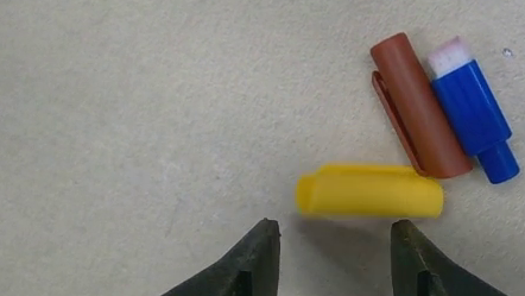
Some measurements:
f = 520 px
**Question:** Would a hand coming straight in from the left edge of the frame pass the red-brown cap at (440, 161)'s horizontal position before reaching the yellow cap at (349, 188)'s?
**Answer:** No.

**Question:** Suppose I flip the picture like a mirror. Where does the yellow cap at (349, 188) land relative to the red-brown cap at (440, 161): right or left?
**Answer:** Right.

